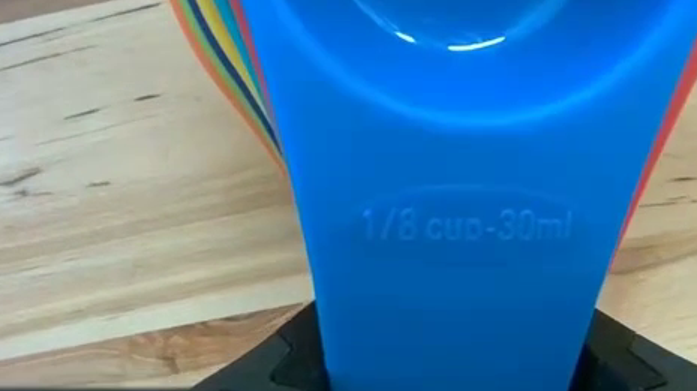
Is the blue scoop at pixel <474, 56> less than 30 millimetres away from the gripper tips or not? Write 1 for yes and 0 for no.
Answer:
0
